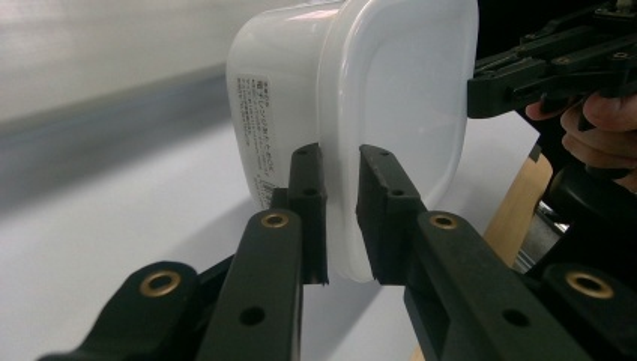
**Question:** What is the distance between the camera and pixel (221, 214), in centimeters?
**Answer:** 20.0 cm

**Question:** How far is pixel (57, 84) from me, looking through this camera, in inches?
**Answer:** 7.4 in

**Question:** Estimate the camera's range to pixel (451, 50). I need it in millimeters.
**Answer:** 172 mm

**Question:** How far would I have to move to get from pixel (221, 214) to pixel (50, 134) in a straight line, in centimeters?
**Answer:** 10.6 cm

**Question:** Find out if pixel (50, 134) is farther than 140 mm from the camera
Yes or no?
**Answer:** yes

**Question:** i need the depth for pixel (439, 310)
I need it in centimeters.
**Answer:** 7.0 cm

